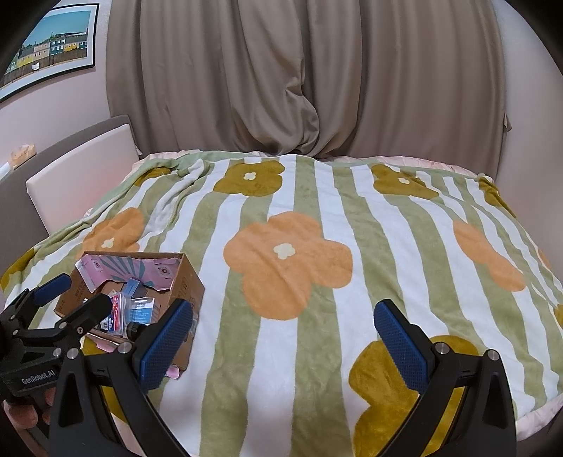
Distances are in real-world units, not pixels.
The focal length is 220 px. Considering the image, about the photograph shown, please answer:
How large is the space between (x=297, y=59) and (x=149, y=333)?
3.110 ft

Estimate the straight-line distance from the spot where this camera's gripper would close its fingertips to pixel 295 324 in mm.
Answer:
238

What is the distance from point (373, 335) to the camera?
1.010ft

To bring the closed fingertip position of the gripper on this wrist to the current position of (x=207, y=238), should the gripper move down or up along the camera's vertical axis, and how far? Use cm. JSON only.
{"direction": "up", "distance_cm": 4.0}

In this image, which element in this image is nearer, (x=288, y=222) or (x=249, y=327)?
(x=249, y=327)

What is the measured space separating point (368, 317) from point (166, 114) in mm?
1289

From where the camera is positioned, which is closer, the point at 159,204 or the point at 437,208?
the point at 437,208

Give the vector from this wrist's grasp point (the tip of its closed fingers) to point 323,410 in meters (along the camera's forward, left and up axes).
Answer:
(0.084, -0.054, -0.186)

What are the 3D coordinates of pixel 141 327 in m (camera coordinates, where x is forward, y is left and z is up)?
(0.278, 0.228, -0.142)

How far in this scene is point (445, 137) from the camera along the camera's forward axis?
763mm

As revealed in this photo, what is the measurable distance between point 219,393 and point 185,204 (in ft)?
1.794

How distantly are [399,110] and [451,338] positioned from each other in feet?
3.244

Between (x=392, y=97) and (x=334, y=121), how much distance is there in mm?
352

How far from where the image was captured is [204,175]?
32.35 inches

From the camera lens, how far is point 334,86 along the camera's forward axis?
2.299 feet

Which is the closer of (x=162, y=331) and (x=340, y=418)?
(x=162, y=331)

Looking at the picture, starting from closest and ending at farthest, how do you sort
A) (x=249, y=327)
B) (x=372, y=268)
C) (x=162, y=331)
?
(x=162, y=331), (x=249, y=327), (x=372, y=268)

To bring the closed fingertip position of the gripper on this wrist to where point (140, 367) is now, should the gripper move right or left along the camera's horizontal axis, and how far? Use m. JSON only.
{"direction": "left", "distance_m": 0.053}

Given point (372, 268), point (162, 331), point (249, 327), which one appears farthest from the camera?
point (372, 268)

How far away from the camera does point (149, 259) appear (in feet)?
1.082

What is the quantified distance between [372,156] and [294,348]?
3.253ft

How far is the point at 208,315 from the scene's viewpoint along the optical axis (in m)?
0.357

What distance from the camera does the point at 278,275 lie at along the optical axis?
1.335 ft

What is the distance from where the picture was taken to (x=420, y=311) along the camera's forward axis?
1.064 ft

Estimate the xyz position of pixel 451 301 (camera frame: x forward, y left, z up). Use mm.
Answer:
(321, -343, -123)

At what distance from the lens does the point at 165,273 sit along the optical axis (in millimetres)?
353

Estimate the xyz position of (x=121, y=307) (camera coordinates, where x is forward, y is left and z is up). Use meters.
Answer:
(0.290, 0.279, -0.118)
